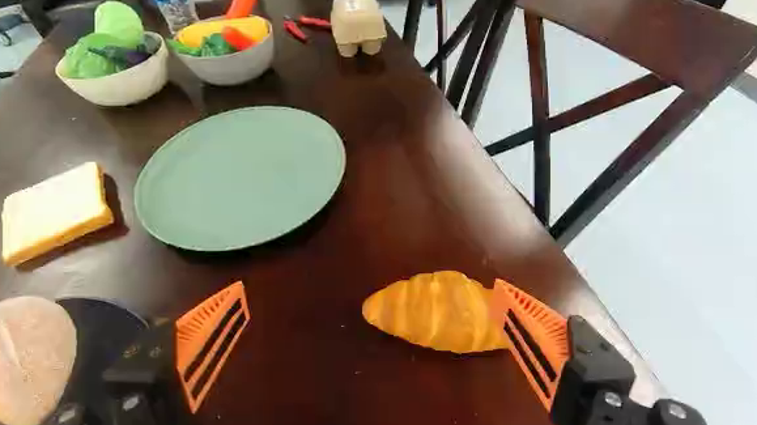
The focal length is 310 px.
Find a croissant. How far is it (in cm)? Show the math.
Position in the image: (437, 311)
Endpoints: (434, 273), (434, 348)
Apparent span = 348 - 273 = 75 px
True span ≈ 5.9 cm
Depth = focal length · true span / apparent span = 310 · 5.9 / 75 = 24.4 cm
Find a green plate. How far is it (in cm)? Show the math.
Position in the image: (245, 174)
Endpoints: (135, 205), (345, 152)
Apparent span = √((345 - 135)² + (205 - 152)²) = 217 px
True span ≈ 25.4 cm
Depth = focal length · true span / apparent span = 310 · 25.4 / 217 = 36.3 cm
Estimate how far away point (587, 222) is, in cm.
54.8
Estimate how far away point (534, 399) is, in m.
0.24
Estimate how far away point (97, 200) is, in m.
0.36
